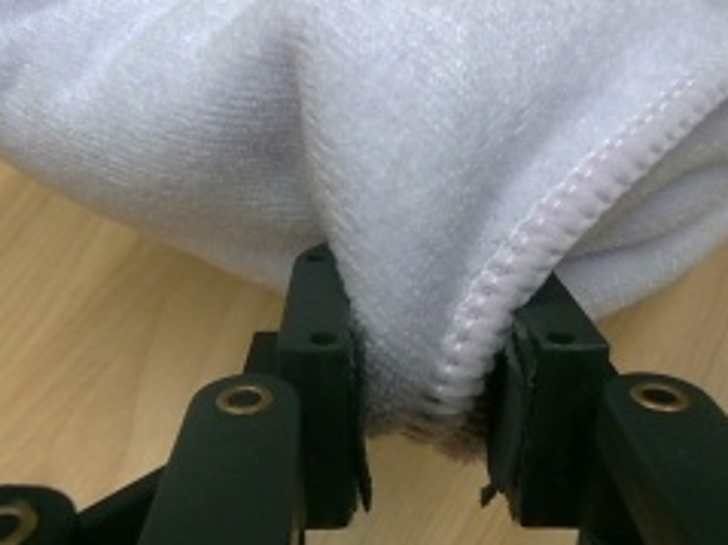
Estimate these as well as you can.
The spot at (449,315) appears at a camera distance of 9.2 cm.
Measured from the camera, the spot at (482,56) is 9.1 cm away.
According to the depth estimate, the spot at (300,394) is 8.1 cm from the camera.
